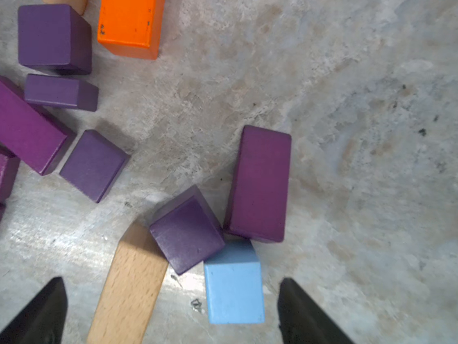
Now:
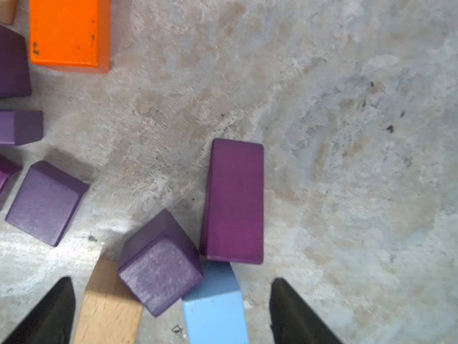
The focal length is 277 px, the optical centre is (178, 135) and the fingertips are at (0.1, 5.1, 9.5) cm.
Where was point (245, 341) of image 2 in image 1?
[261, 315]
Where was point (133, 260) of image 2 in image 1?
[162, 221]
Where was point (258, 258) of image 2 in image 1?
[279, 237]
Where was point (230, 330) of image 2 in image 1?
[247, 300]
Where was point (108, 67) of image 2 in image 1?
[156, 54]
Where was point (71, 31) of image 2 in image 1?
[132, 17]
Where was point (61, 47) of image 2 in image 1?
[122, 29]
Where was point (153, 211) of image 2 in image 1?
[183, 186]
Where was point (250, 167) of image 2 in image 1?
[277, 154]
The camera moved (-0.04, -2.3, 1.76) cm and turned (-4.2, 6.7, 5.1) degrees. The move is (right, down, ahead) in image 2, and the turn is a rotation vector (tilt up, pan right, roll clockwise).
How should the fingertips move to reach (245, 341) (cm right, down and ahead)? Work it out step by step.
Match in image 1: (261, 315)
Lens distortion: small
Without the rotation = (261, 315) rotated by (4.2, -6.7, -5.1) degrees = (238, 277)
Disparity in y = 277 − 341 = -64 px
Pixels from centre = 277 − 135 = 142 px
Depth = (focal length × move down − pixels from centre × move ahead) ÷ disparity = (277 × (-2.3) − 142 × 1.76) ÷ (-64) = (-637.1 − 249.92) ÷ (-64) = -887.02 ÷ (-64) = 13.9 cm
Right of the camera ≈ 3.4 cm
Down from the camera ≈ 9.7 cm
Offset = (right, down, depth) − fingertips = (3.4, 9.7, 13.9) − (0.1, 5.1, 9.5) = (3.3, 4.6, 4.4) cm
Between the fingers? no
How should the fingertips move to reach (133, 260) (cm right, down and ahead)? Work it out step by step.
Match in image 1: (162, 221)
Lens distortion: small
Without the rotation = (162, 221) rotated by (4.2, -6.7, -5.1) degrees = (137, 203)
Disparity in y = 203 − 260 = -57 px
Pixels from centre = 203 − 135 = 68 px
Depth = (focal length × move down − pixels from centre × move ahead) ÷ disparity = (277 × (-2.3) − 68 × 1.76) ÷ (-57) = (-637.1 − 119.68) ÷ (-57) = -756.78 ÷ (-57) = 13.3 cm
Right of the camera ≈ -2.2 cm
Down from the camera ≈ 5.6 cm
Offset = (right, down, depth) − fingertips = (-2.2, 5.6, 13.3) − (0.1, 5.1, 9.5) = (-2.3, 0.5, 3.8) cm
Between the fingers? no
